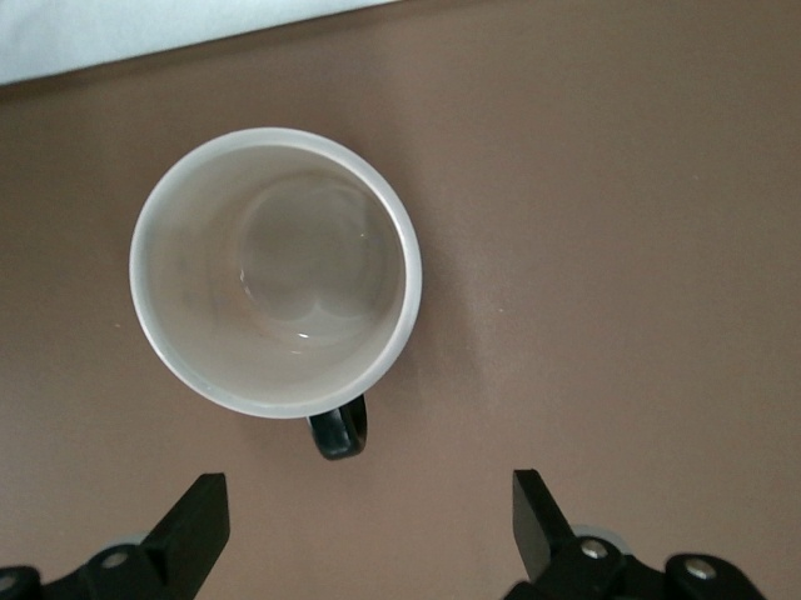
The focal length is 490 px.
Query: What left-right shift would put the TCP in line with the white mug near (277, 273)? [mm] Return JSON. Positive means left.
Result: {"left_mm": 52}
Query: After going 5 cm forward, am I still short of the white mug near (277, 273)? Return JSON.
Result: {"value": true}
